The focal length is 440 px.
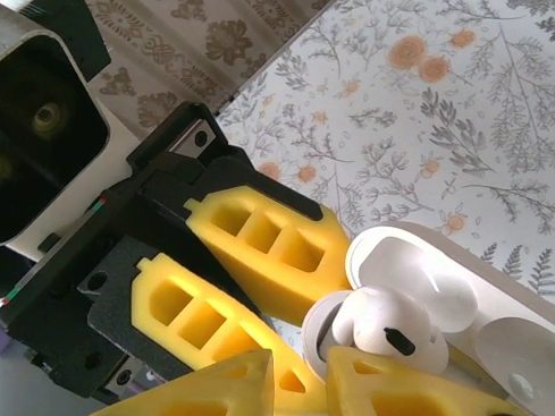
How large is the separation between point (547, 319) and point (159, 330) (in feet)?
0.281

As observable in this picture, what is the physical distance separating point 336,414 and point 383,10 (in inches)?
19.67

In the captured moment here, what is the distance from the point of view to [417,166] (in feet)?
1.320

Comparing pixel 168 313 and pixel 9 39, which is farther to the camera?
pixel 168 313

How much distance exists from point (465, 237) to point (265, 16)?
0.417 metres

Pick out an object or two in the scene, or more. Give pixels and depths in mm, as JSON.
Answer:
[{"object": "earbud", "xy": [383, 330], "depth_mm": 85}]

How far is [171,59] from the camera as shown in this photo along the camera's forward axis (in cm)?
59.9

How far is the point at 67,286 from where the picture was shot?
0.129 metres

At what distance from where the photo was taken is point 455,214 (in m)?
0.367

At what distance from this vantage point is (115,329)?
113 mm

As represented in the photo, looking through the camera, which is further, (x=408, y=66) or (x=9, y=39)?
(x=408, y=66)

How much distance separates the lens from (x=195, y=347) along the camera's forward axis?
0.110 meters

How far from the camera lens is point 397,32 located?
0.468m

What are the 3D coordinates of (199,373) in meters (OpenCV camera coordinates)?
(-0.014, 0.029, 0.080)

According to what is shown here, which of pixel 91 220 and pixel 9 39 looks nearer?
pixel 9 39

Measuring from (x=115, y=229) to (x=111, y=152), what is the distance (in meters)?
0.026

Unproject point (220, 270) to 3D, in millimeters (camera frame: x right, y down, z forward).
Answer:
(-17, 19, 137)

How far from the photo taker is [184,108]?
0.160 m
